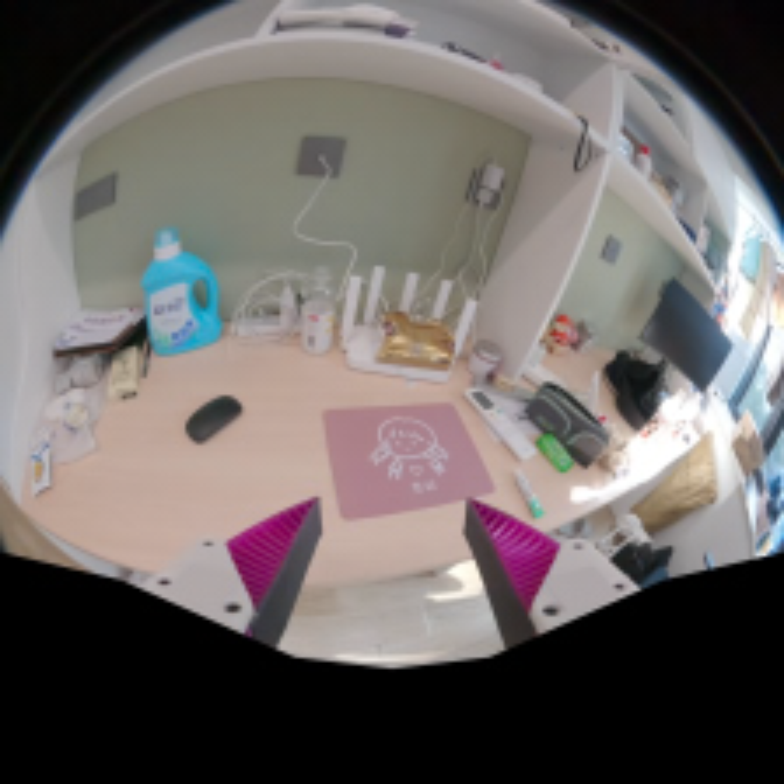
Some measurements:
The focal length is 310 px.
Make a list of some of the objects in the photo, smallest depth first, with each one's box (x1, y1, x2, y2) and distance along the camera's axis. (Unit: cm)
- black computer mouse: [186, 396, 242, 444]; 44.7 cm
- green white tube: [514, 469, 546, 518]; 48.2 cm
- pink mouse pad: [326, 402, 494, 518]; 48.6 cm
- blue detergent bottle: [140, 228, 220, 357]; 50.9 cm
- green packet: [536, 434, 574, 472]; 55.2 cm
- clear pump bottle: [301, 266, 336, 354]; 56.2 cm
- white remote control: [466, 388, 536, 458]; 58.8 cm
- gold foil packet: [378, 312, 455, 371]; 61.2 cm
- glass jar: [469, 340, 500, 382]; 67.1 cm

